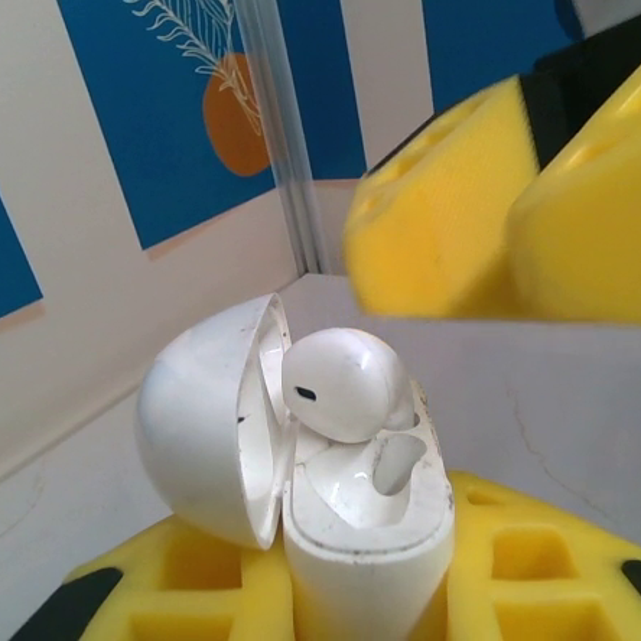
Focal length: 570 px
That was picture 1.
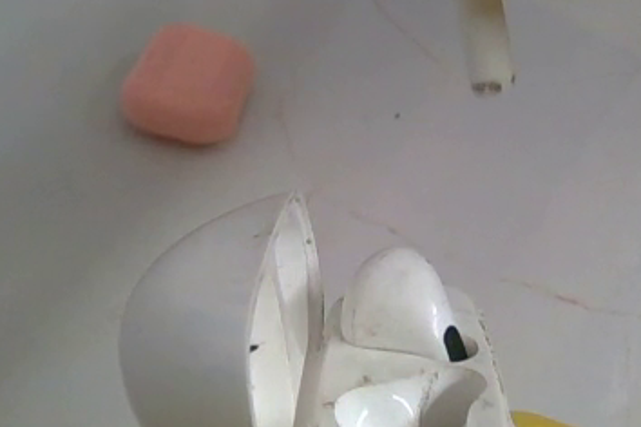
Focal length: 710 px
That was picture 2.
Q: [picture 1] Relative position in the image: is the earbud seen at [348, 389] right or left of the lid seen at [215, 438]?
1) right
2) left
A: 1)
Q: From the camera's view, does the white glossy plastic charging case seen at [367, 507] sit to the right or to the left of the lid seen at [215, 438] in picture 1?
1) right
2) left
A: 1)
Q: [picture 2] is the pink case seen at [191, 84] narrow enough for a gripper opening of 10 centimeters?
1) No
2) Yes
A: 2)
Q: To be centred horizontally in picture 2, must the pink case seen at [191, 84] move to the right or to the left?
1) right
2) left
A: 1)
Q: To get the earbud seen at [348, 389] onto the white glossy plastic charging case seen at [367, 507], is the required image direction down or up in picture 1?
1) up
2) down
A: 2)
